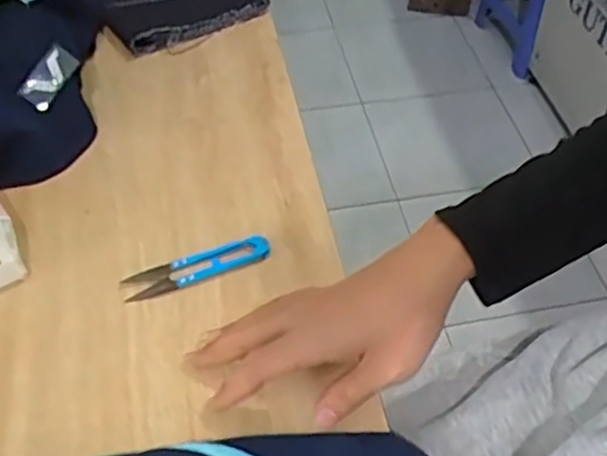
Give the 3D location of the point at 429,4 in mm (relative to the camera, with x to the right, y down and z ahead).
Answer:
(414, -718, 2284)

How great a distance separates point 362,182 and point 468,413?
4.785 feet

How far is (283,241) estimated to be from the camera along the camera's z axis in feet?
1.900

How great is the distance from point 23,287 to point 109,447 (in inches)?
6.45

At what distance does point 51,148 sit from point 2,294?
0.540 ft

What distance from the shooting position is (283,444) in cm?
44.9

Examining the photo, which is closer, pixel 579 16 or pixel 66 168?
pixel 66 168

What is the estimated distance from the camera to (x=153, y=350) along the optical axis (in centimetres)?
51.7

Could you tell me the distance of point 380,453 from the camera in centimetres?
44.5

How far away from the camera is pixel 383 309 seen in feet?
1.368

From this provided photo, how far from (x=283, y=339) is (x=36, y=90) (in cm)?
37.7

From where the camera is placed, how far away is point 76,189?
0.647 meters

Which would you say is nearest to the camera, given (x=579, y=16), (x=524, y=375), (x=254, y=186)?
(x=524, y=375)

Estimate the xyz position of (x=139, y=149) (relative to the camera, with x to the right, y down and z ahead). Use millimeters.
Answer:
(-154, -73, 679)

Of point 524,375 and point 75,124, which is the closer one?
point 524,375

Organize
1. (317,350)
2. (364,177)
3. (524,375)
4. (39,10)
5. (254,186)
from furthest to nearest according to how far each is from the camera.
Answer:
(364,177)
(39,10)
(254,186)
(524,375)
(317,350)

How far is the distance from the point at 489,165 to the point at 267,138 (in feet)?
5.011

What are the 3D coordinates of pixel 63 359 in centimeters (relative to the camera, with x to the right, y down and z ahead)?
(-17.8, 9.9, 51.7)

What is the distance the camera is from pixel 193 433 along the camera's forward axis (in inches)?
18.62

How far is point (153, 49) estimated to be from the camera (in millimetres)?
785

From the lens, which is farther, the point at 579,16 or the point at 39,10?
the point at 579,16

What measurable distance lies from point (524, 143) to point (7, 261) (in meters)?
1.851

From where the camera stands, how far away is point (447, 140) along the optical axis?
2.069 meters
